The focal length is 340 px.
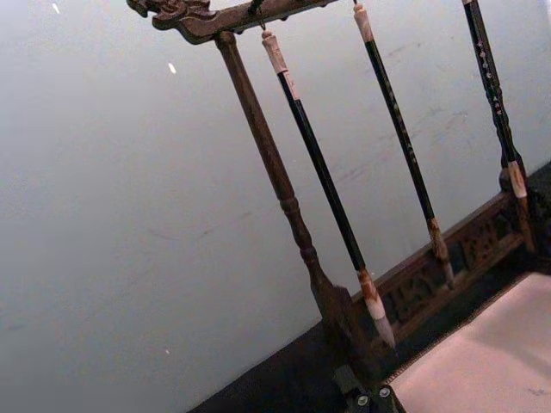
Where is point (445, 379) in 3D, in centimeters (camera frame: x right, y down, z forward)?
(11.6, 12.2, 23.0)

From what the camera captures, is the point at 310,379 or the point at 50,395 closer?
the point at 310,379

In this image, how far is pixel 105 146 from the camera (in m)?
0.330

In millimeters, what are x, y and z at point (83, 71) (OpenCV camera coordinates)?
(-180, -121, 313)

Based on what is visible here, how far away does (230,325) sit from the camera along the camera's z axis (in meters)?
0.406

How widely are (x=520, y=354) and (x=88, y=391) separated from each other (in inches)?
16.01

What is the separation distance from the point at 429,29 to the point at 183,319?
0.469m

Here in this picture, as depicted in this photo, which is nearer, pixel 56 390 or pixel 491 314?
pixel 491 314

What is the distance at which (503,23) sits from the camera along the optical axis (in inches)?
18.56

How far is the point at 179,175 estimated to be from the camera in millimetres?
359

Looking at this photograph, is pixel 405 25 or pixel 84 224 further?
pixel 405 25

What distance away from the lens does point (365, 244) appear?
0.454m

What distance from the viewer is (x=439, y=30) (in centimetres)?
43.7

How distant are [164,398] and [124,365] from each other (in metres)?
0.066

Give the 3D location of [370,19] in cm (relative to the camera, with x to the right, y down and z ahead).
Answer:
(11.2, -21.7, 40.1)

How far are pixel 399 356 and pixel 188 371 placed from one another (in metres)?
0.260

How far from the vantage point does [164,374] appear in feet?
1.275

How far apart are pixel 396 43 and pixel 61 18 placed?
1.190ft

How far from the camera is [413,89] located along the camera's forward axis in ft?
1.441

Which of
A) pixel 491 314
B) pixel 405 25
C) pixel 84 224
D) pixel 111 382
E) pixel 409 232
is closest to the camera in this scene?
pixel 491 314

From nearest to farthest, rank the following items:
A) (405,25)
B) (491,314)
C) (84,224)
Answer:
(491,314) → (84,224) → (405,25)

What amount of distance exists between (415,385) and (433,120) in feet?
1.136

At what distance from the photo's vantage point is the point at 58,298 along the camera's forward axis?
0.339 m
